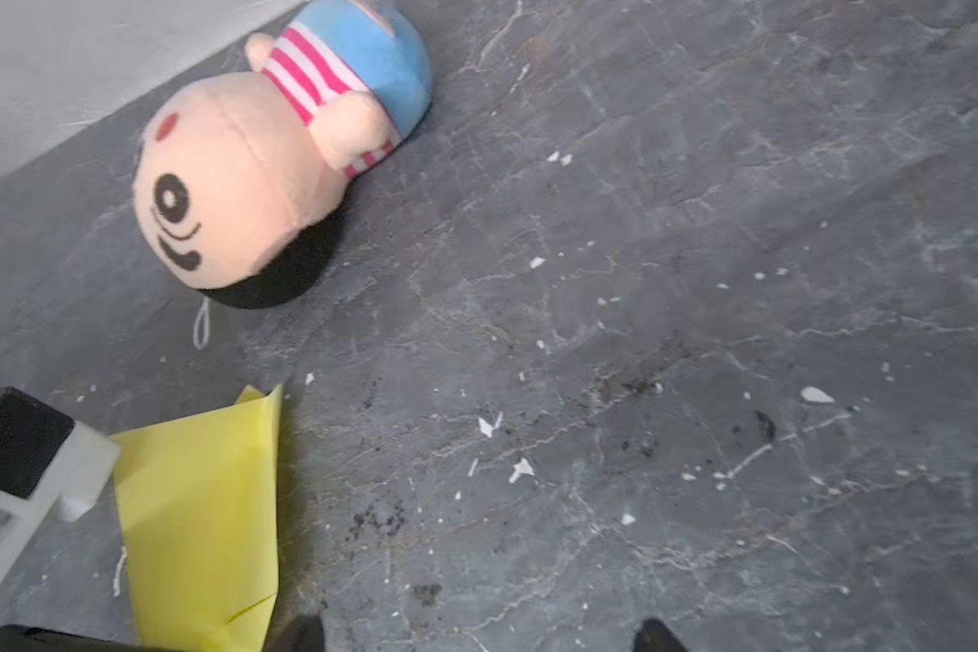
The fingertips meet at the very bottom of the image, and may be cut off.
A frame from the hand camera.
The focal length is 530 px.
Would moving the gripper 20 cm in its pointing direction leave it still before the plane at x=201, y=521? No.
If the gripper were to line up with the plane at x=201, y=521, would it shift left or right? Left.
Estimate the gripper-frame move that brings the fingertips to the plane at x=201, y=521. 12.6 cm to the left, 9.4 cm down and 12.5 cm forward.
